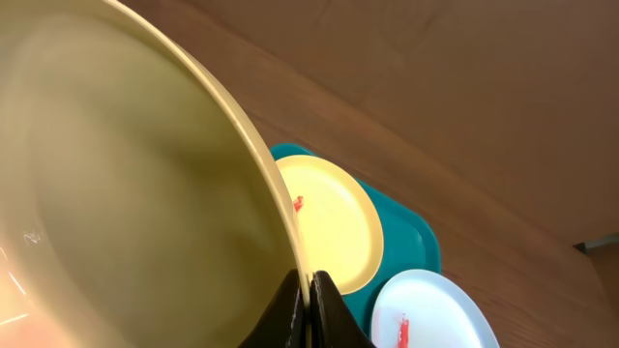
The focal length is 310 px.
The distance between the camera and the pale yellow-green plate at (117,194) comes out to 112 mm.
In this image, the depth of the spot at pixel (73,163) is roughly 113 mm.
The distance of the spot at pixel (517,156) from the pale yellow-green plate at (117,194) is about 713 mm.
